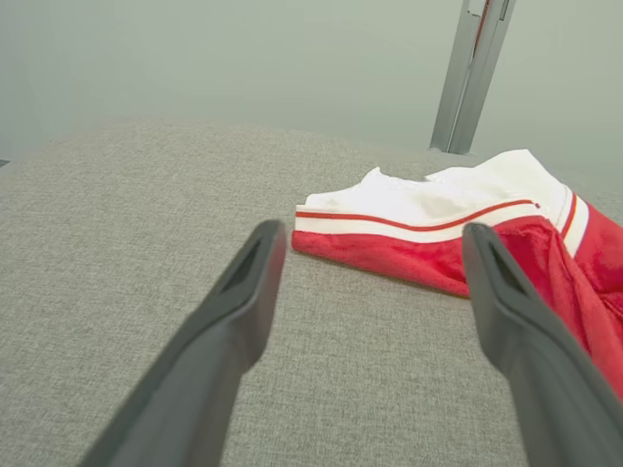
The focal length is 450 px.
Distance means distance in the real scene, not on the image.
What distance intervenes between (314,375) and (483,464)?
3.36 inches

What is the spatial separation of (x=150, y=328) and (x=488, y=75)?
654 mm

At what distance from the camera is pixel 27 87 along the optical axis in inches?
32.48

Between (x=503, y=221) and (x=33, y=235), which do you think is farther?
(x=33, y=235)

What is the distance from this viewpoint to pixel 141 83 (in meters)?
0.788

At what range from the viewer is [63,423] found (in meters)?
0.199

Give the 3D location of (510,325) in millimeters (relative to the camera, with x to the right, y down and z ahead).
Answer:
(35, 16, 76)

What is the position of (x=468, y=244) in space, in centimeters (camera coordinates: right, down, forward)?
(3.5, 0.2, 9.7)

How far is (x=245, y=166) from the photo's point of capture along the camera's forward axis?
381mm

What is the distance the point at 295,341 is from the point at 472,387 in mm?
92

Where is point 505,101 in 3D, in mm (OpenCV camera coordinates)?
(322, -221, 700)

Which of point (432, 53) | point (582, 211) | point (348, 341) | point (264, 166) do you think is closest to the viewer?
point (348, 341)

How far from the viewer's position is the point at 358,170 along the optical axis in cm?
38.9

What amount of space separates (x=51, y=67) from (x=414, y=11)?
0.628 meters

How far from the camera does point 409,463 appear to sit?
0.622 feet

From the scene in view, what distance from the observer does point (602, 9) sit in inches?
23.53

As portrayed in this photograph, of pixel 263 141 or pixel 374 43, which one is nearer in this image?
pixel 263 141

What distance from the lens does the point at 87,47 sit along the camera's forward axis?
766 mm

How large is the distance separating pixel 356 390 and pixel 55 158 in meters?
0.327

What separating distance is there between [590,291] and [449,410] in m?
0.097

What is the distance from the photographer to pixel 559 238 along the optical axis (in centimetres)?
24.1

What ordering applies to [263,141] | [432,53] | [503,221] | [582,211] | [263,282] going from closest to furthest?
1. [263,282]
2. [503,221]
3. [582,211]
4. [263,141]
5. [432,53]

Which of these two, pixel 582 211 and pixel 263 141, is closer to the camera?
pixel 582 211
